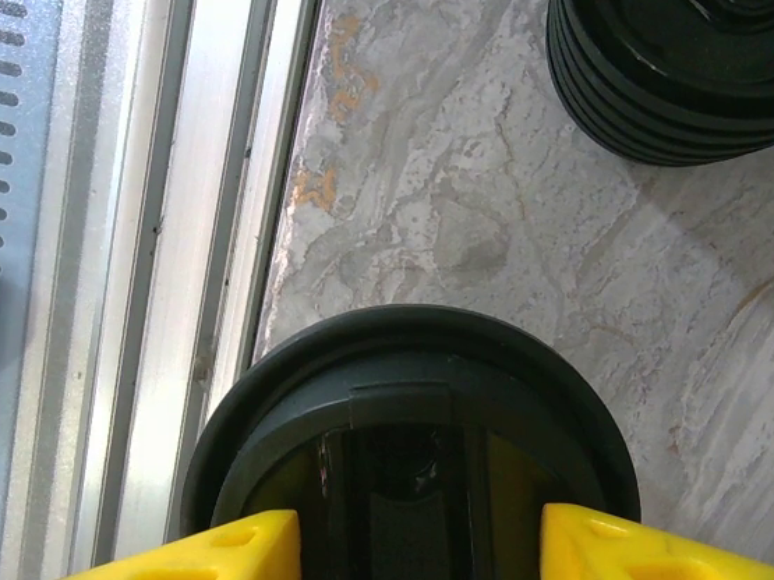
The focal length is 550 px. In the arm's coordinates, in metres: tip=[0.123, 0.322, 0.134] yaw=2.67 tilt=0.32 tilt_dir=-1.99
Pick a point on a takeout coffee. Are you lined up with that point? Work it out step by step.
Takeout coffee: at (407, 411)
Where the gripper would land: (422, 528)
Gap right in the image ≈ -0.002 m
Gap up in the image ≈ 0.022 m
Image right, in the arm's axes = (cos(yaw), sin(yaw)) = (cos(2.67), sin(2.67)) = (-0.891, 0.454)
Image up, in the arm's axes = (-sin(yaw), cos(yaw)) = (-0.454, -0.891)
Move = gap right · image right + gap up · image up = -0.002 · (-0.891, 0.454) + 0.022 · (-0.454, -0.891) = (-0.008, -0.021) m
Goal = tip + move = (0.123, 0.322) + (-0.008, -0.021) = (0.115, 0.301) m
Distance to move = √((-0.008)² + (-0.021)²) = 0.022 m
Lined up (within 0.02 m)? 0.022 ≥ 0.02, so no
